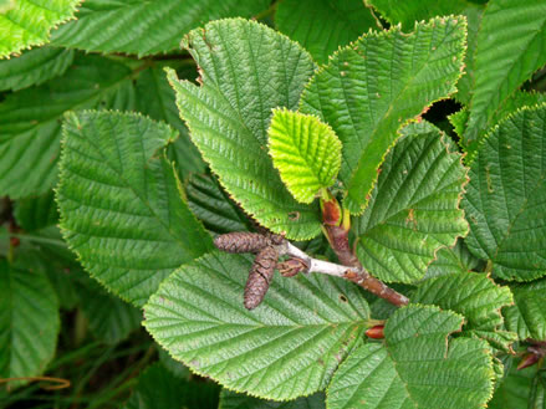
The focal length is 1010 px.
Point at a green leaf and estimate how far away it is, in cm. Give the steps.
Pixel: (259, 333)
Edge pixels: (147, 311), (358, 341)
Size in the image = sqrt((358 - 147)^2 + (341 - 311)^2) = 213 px
True size ≈ 6.1 cm
Depth = focal length * true size / size in the image = 1010 * 6.1 / 213 = 28.9 cm
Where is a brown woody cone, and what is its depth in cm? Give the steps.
Pixel: (260, 276)
Edge pixels: (248, 308), (271, 246)
Size in the image = sqrt((271 - 248)^2 + (308 - 246)^2) = 66 px
True size ≈ 1.7 cm
Depth = focal length * true size / size in the image = 1010 * 1.7 / 66 = 26.0 cm
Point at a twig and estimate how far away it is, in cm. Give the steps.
Pixel: (346, 274)
Edge pixels: (279, 245), (407, 300)
Size in the image = sqrt((407 - 279)^2 + (300 - 245)^2) = 139 px
True size ≈ 4.0 cm
Depth = focal length * true size / size in the image = 1010 * 4.0 / 139 = 29.1 cm
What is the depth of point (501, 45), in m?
0.344
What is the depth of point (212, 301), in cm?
28.8
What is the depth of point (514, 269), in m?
0.318
